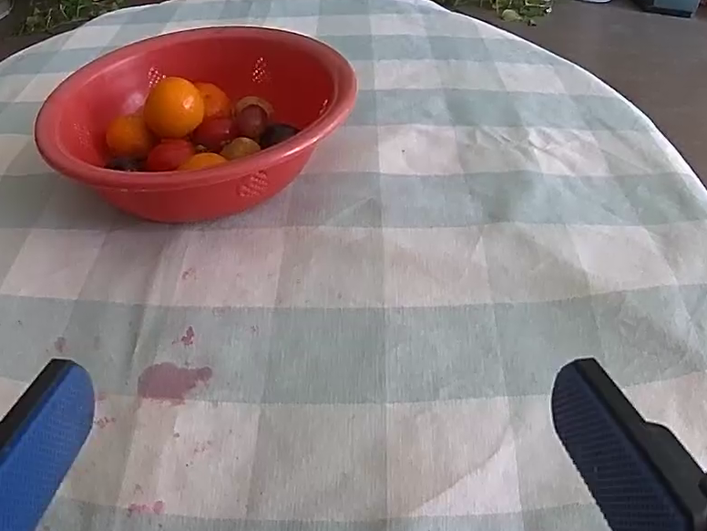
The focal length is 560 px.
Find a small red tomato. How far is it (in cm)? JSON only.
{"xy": [215, 132], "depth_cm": 34.2}
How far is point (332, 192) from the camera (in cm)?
33.3
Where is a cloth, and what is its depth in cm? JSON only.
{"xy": [321, 527], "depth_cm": 18.4}
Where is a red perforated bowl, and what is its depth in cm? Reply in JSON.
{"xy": [301, 74], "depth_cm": 37.4}
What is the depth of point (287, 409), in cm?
22.6
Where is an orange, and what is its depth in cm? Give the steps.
Position in the image: (174, 103)
Edge pixels: (151, 130), (195, 86)
Size in pixels = √((195 − 151)² + (130 − 86)²) = 62 px
Physical size ≈ 3.9 cm
Distance from the camera = focal length × physical size / size in pixels = 560 × 3.9 / 62 = 35.2 cm
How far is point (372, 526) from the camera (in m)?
0.183
